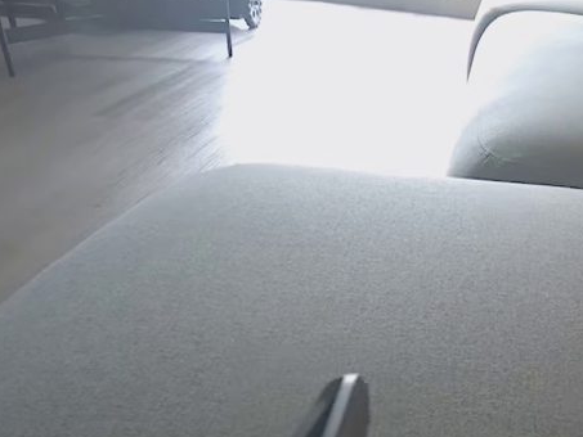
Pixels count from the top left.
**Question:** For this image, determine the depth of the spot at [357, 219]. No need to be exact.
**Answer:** 44cm

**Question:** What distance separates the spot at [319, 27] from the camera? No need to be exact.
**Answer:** 323cm

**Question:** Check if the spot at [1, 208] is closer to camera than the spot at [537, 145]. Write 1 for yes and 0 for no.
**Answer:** 0

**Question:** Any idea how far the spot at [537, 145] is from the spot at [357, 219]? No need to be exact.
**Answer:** 34cm

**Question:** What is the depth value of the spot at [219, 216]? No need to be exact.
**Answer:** 47cm

